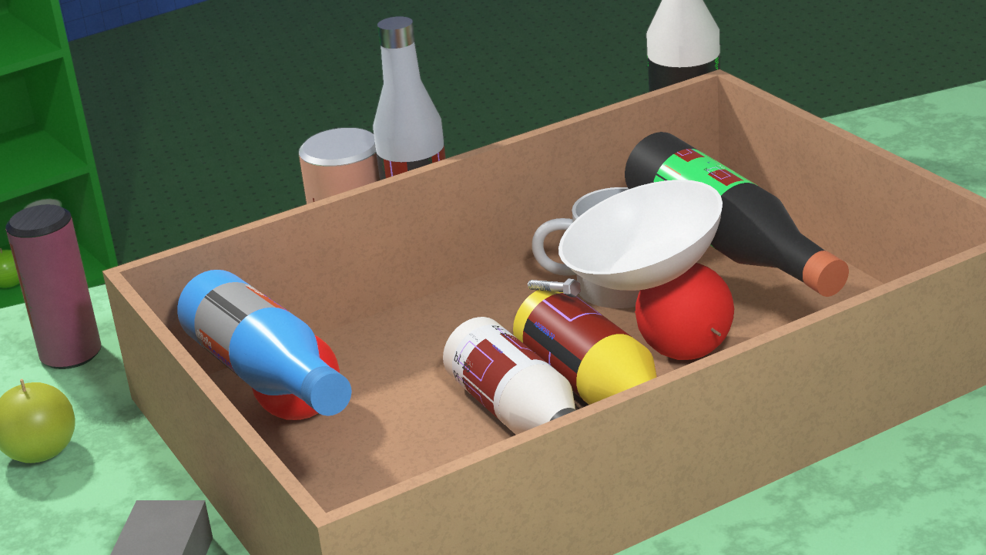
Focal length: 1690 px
The straight-line distance between point (856, 551) and the bolt near (564, 287) is 0.31 m.
Seen from the camera, point (226, 340) lies at a depth of 1.23 m.
The depth of the can near (54, 286) minus the depth of point (516, 546) comes out to 0.28 m.
The distance from the camera to the bottle near (582, 345) comes out to 1.28 m.
Judging by eye, the bolt near (564, 287) is 1.32 m from the camera.
